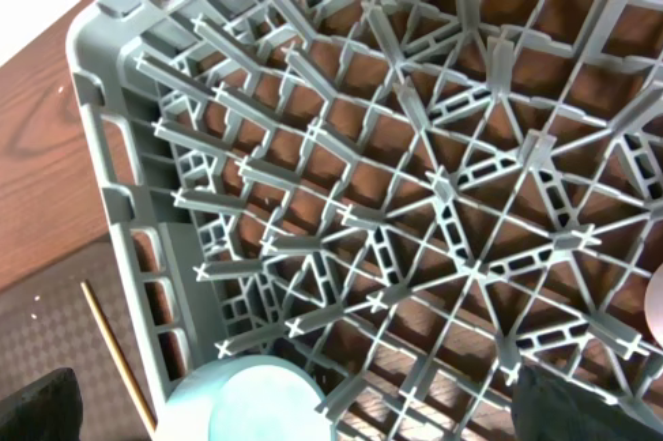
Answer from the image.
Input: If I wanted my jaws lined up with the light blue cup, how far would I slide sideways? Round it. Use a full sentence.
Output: The horizontal offset in the image from the tool tip to the light blue cup is 3 cm left.
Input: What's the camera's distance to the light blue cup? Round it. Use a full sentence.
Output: The picture puts the light blue cup at a depth of 26 cm.
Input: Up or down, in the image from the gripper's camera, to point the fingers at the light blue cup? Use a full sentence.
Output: Judging by the wrist camera, the tool tip reaches alignment with the light blue cup by moving down.
